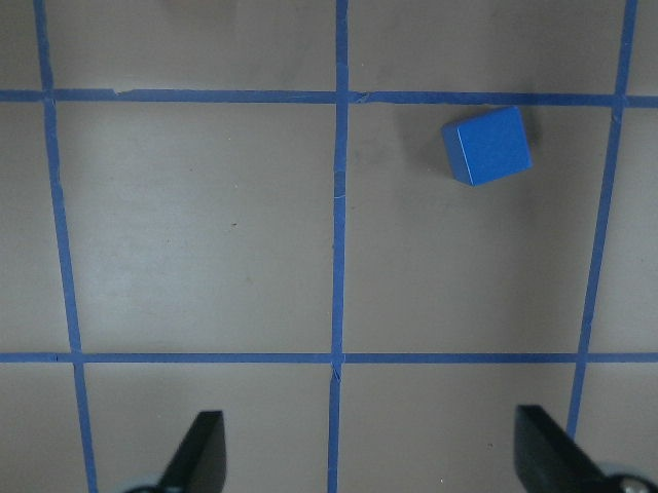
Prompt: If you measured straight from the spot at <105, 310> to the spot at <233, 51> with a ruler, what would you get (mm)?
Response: 260 mm.

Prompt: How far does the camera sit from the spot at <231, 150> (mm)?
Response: 412 mm.

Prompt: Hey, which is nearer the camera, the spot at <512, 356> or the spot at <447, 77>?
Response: The spot at <447, 77>.

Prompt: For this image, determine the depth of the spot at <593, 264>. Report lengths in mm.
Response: 442 mm.

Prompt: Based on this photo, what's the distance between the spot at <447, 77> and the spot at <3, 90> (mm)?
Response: 371 mm.

